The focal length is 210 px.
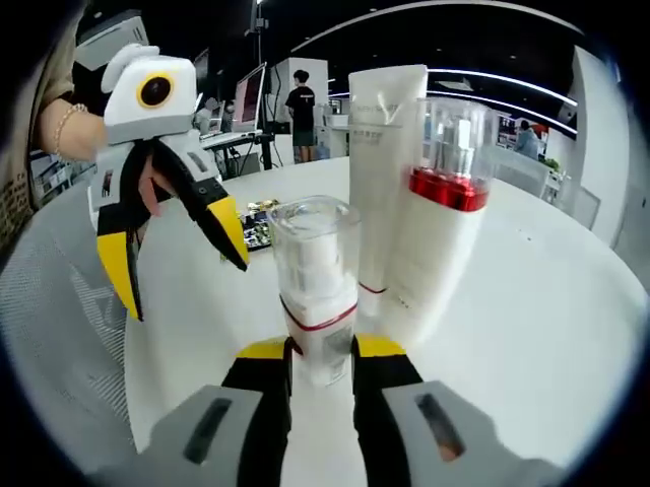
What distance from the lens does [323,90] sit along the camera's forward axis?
12.926 feet

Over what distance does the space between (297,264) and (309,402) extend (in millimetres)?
108

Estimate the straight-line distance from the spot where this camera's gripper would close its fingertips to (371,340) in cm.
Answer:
3.3

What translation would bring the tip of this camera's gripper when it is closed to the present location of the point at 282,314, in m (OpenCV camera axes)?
(-0.047, 0.007, 0.052)

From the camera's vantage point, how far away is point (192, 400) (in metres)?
0.045

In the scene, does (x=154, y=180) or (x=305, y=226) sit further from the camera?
(x=154, y=180)

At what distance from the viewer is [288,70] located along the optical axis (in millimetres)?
3283

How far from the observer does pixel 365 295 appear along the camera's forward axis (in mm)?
167

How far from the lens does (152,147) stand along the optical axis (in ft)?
0.385

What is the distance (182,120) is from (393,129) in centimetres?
15.4

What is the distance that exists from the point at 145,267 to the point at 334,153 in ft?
12.439

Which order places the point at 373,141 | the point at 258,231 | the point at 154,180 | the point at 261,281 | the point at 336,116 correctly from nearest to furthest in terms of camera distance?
the point at 373,141 < the point at 154,180 < the point at 261,281 < the point at 258,231 < the point at 336,116

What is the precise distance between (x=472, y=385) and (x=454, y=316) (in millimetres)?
72

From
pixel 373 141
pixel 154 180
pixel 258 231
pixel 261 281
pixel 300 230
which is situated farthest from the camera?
pixel 258 231

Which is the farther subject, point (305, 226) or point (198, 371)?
point (198, 371)

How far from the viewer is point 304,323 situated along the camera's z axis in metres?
0.078

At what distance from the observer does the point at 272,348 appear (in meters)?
0.090

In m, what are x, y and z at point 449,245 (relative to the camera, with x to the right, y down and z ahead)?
(0.059, 0.001, 0.087)

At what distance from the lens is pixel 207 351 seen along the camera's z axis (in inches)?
5.54

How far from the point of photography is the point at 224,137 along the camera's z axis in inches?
22.60

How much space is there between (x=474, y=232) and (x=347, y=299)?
2.76 inches

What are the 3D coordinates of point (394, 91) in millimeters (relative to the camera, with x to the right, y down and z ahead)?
(39, -83, 90)

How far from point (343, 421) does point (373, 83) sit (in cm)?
20.8

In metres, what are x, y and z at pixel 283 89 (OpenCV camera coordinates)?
(-0.811, -3.158, 3.521)

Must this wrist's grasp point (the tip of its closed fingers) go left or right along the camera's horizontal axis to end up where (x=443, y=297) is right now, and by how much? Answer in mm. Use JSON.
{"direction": "right", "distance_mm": 57}

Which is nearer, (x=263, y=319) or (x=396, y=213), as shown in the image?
(x=396, y=213)

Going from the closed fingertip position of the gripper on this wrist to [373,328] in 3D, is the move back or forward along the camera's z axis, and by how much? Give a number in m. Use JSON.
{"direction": "forward", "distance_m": 0.036}
